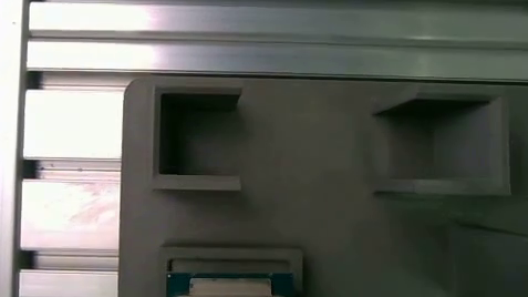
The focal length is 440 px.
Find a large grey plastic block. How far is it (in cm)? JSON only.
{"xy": [443, 140], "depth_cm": 18.2}
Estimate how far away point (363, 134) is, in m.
0.190
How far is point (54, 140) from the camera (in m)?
0.196
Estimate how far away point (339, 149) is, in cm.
19.0
